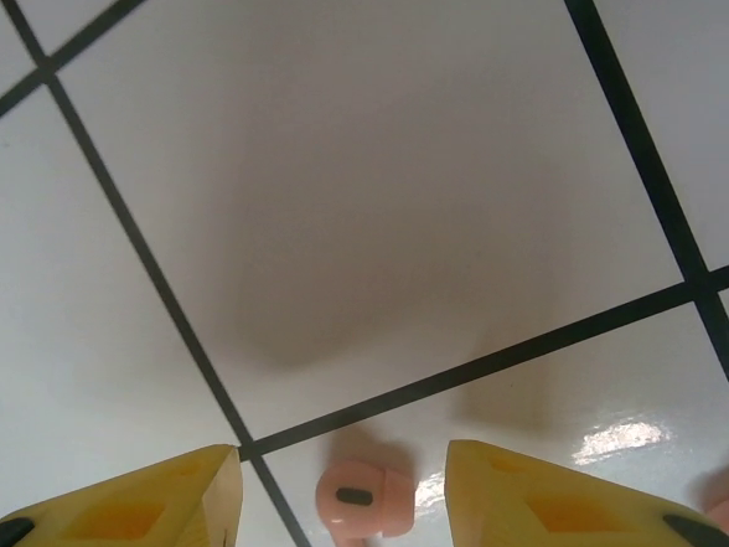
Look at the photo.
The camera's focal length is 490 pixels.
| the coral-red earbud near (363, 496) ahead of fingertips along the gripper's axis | 8 mm |
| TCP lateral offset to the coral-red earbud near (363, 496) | Right: 5 mm |
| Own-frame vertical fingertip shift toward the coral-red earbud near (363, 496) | Down |
